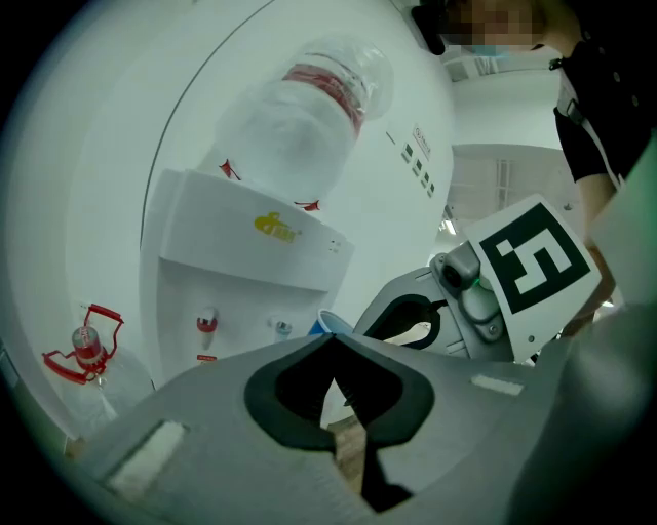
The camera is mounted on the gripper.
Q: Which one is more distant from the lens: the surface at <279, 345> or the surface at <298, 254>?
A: I think the surface at <298, 254>.
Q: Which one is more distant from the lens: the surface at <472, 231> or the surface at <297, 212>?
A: I think the surface at <297, 212>.
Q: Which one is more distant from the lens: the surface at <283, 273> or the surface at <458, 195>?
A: I think the surface at <458, 195>.
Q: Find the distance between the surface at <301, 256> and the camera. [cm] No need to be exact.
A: The camera is 21 centimeters from the surface at <301, 256>.
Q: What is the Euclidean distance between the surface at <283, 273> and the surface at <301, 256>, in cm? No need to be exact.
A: That's roughly 3 centimeters.
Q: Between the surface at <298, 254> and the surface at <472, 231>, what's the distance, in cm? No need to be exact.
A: About 19 centimeters, straight-line.
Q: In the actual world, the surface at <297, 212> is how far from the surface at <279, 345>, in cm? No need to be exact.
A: roughly 16 centimeters
